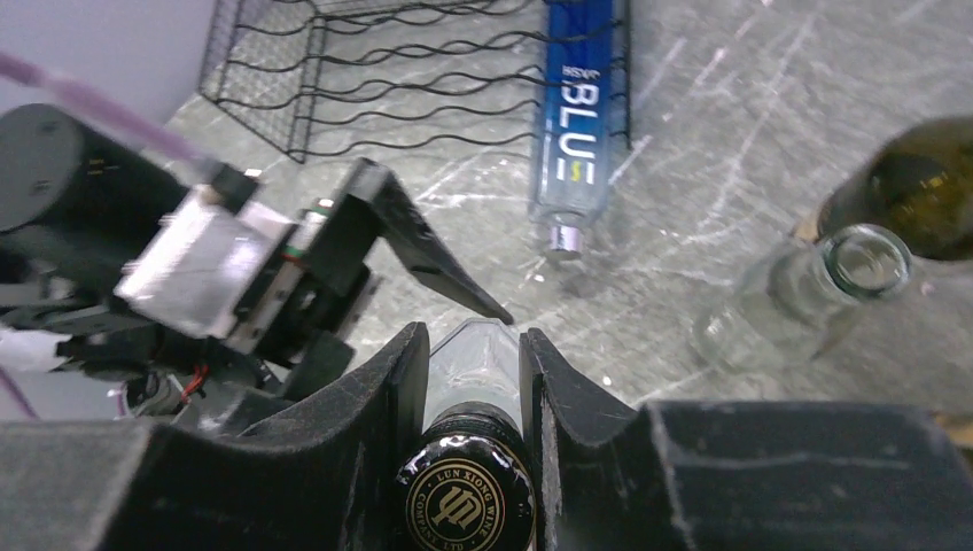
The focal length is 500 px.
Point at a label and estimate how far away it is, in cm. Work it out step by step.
Position in the image: (454, 502)
Edges: (406, 505), (504, 505)
Span in pixels = 504 - 406 = 98 px
Real span ≈ 1.9 cm
Distance = focal length · real span / span in pixels = 500 · 1.9 / 98 = 9.7 cm
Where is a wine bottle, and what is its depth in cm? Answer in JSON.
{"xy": [907, 194], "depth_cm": 24.4}
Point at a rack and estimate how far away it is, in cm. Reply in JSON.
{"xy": [342, 77], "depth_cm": 59.0}
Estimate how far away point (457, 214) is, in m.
0.513
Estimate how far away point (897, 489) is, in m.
0.031
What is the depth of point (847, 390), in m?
0.396
